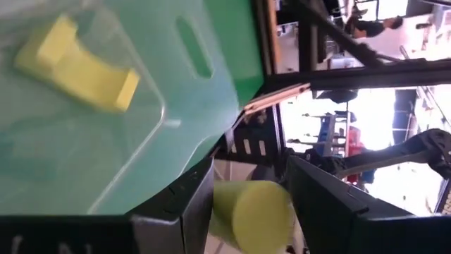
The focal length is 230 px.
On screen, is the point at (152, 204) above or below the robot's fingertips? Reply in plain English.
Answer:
The point at (152, 204) appears below the robot's fingertips in the image.
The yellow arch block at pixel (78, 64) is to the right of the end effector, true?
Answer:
No.
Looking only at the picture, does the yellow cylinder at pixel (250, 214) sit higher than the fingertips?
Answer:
No.
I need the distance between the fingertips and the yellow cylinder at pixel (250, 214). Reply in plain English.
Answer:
1.3 inches in a straight line.
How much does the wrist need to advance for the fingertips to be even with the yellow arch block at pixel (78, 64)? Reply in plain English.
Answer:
Still 2.3 inches.
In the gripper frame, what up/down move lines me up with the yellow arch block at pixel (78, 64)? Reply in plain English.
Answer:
Go 1.8 inches up.
